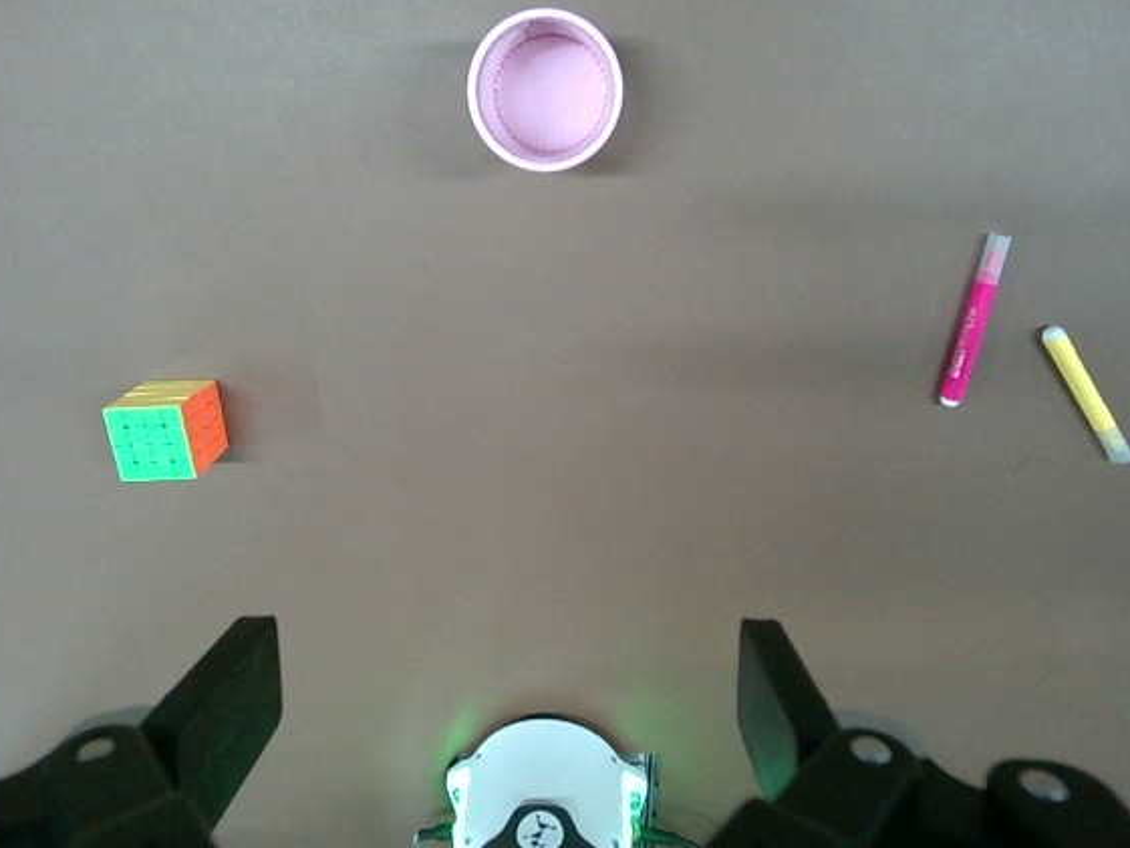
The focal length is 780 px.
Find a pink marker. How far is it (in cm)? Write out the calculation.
Position in the image: (969, 335)
Edges: (948, 406), (1000, 237)
Size in the image = √((1000 − 948)² + (406 − 237)²) = 177 px
Actual size ≈ 13.0 cm
Distance from the camera = focal length × actual size ÷ size in the image = 780 × 13.0 ÷ 177 = 57.3 cm
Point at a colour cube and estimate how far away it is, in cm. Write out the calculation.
Position in the image: (164, 426)
Edges: (162, 382), (169, 479)
Size in the image = √((169 − 162)² + (479 − 382)²) = 97 px
Actual size ≈ 7.5 cm
Distance from the camera = focal length × actual size ÷ size in the image = 780 × 7.5 ÷ 97 = 60.3 cm
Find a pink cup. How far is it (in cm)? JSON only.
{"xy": [544, 81], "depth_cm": 53.1}
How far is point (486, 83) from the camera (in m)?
0.487
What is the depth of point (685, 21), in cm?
52.2
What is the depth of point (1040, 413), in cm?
60.8
